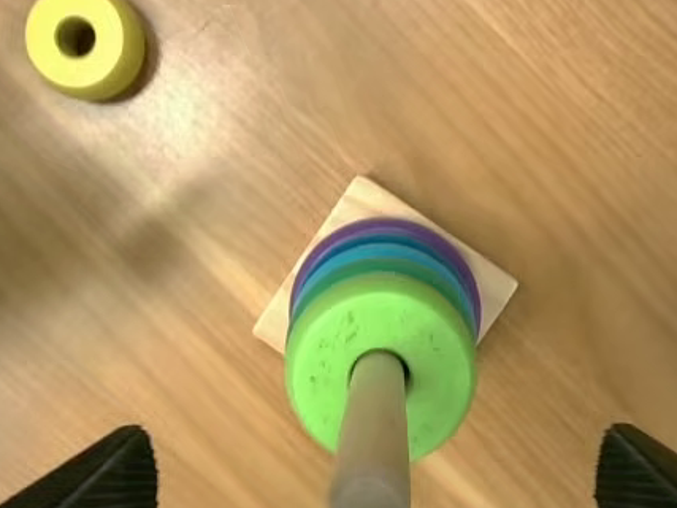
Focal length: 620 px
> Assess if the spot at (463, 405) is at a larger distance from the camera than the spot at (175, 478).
no
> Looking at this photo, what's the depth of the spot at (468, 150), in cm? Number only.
27.3
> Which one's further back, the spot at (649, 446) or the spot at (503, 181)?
spot at (503, 181)
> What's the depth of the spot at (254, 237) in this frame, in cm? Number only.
28.6
